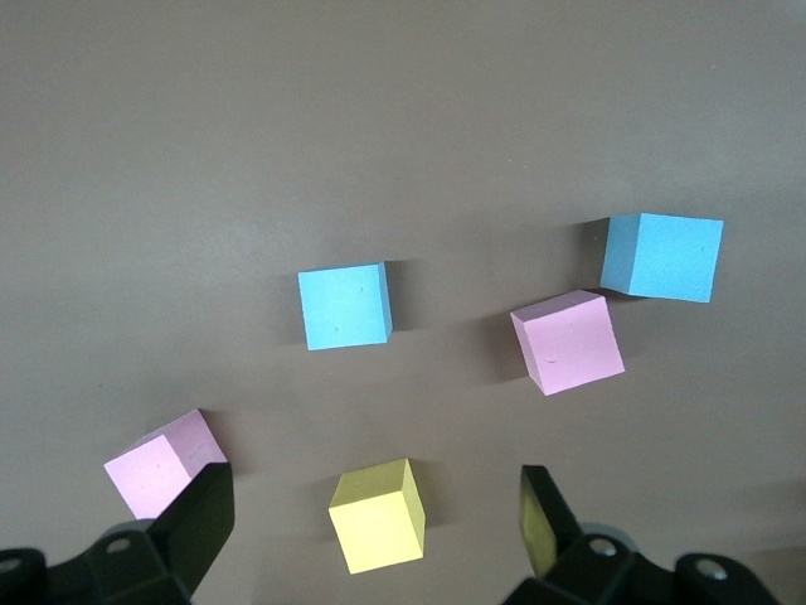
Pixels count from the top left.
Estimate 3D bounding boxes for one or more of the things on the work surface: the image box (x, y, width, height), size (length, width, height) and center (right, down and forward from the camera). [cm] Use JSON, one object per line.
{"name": "blue cube", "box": [601, 213, 123, 89], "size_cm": [6.4, 5.9, 6.1], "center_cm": [19.5, -3.6, 37.7]}
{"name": "yellow cube", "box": [329, 459, 97, 114], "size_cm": [6.8, 6.5, 6.1], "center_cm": [-1.7, 17.7, 41.6]}

